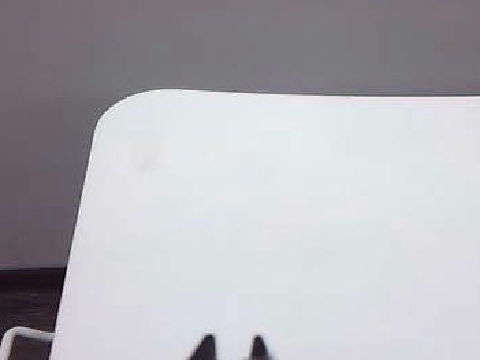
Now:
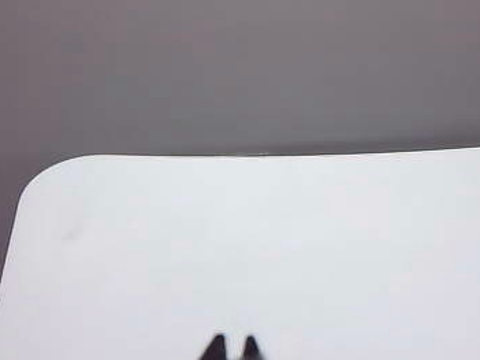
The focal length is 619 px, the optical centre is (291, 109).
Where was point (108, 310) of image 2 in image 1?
[186, 239]
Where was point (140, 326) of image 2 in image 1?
[218, 257]
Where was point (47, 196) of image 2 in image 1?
[121, 128]
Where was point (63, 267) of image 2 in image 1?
[140, 197]
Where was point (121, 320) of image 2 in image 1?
[198, 250]
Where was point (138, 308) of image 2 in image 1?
[216, 239]
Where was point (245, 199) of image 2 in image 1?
[320, 138]
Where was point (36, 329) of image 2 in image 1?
[115, 254]
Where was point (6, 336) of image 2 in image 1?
[86, 259]
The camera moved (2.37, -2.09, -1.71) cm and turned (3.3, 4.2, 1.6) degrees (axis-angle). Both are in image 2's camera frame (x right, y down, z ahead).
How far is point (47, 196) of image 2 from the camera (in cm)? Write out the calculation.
Match in image 1: (121, 128)
Lens distortion: small
Corrected for the turn = (121, 128) rotated by (-3.3, -4.2, -1.6) degrees = (71, 170)
Parallax in y = 170 - 196 = -26 px
Pixels from centre = 170 - 109 = 61 px
Depth = (focal length * move down - pixels from centre * move ahead) / parallax = (619 * (-2.09) - 61 * (-1.71)) / (-26) = (-1293.71 - (-104.31)) / (-26) = -1189.4 / (-26) = 45.7 cm
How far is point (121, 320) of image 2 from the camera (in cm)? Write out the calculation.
Match in image 1: (198, 250)
Lens distortion: small
Corrected for the turn = (198, 250) rotated by (-3.3, -4.2, -1.6) degrees = (154, 294)
Parallax in x = 154 - 121 = 33 px
Pixels from centre = 154 - 291 = -137 px
Depth = (focal length * move right - pixels from centre * move ahead) / parallax = (619 * 2.37 - (-137) * (-1.71)) / 33 = (1467.03 - 234.27) / 33 = 1232.76 / 33 = 37.4 cm
